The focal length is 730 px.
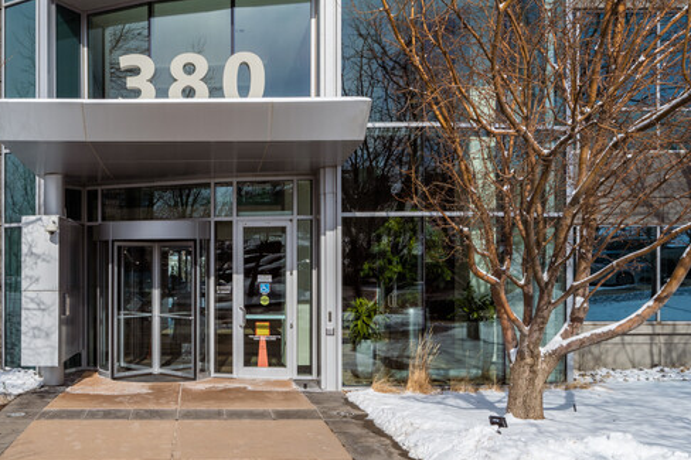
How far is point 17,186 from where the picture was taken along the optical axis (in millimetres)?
14045

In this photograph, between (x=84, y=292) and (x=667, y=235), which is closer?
(x=667, y=235)

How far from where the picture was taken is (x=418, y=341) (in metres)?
12.8

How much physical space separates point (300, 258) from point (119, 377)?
4.06 metres

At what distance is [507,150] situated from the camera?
33.9 ft

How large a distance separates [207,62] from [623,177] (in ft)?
24.1

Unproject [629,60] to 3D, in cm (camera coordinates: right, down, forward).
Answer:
(305, -185, 844)

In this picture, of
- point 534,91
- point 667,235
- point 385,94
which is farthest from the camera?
point 385,94

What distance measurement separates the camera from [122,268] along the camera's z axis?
13341 mm

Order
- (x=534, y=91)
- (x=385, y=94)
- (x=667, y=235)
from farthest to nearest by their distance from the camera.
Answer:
(x=385, y=94)
(x=534, y=91)
(x=667, y=235)

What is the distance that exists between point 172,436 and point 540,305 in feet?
15.8

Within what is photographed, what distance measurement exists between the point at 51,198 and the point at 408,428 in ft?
24.8

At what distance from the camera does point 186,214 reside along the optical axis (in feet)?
44.4

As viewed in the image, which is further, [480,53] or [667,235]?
[480,53]

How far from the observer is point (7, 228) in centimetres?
1417

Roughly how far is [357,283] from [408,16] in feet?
15.0

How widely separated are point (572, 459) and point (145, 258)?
8369mm

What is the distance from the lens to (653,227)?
15.1 m

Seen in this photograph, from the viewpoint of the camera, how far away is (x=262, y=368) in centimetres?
1314

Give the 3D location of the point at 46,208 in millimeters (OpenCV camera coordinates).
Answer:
(-5364, -381, 12556)

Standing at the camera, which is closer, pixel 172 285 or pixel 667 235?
pixel 667 235

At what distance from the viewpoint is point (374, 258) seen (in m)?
12.8

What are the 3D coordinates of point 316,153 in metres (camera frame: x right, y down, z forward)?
(-0.48, -1.21, 11.60)
